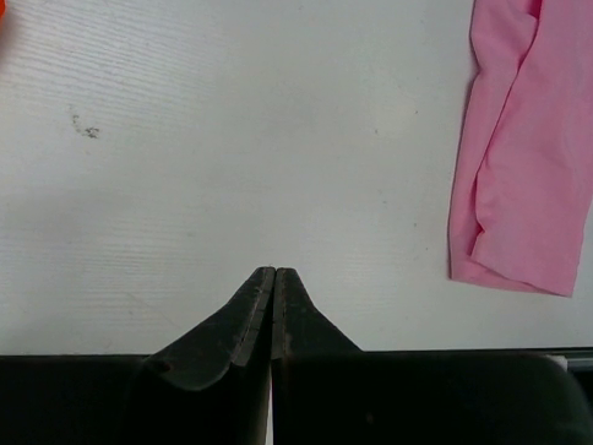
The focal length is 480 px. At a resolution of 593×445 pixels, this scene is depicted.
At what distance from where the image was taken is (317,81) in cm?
32.9

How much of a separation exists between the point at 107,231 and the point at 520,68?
0.34 m

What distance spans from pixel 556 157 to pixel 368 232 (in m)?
0.19

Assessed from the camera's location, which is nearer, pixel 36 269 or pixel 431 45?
pixel 36 269

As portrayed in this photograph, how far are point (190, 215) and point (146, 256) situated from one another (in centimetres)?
3.8

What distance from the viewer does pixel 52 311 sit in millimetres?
286

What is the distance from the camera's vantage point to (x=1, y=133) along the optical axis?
0.26 metres

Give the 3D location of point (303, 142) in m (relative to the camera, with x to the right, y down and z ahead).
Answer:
(0.005, -0.055, 0.332)

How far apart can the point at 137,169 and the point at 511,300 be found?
1.133 feet

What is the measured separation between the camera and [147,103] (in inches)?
11.33

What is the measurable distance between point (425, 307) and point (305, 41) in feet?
0.76

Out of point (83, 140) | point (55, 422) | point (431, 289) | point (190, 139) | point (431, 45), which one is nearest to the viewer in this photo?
point (55, 422)

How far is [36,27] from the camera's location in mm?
258

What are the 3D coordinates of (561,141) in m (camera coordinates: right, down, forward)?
(0.233, -0.071, 0.418)

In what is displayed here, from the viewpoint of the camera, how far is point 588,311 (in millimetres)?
486

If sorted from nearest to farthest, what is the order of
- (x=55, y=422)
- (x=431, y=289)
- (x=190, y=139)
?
1. (x=55, y=422)
2. (x=190, y=139)
3. (x=431, y=289)

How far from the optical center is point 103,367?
34mm

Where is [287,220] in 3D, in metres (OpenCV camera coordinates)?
(-0.006, -0.002, 0.337)

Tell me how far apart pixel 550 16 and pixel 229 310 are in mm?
411

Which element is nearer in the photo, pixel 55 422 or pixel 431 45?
pixel 55 422

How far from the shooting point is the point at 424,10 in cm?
35.2

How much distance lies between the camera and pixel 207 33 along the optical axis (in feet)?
0.97

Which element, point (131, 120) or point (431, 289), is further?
point (431, 289)
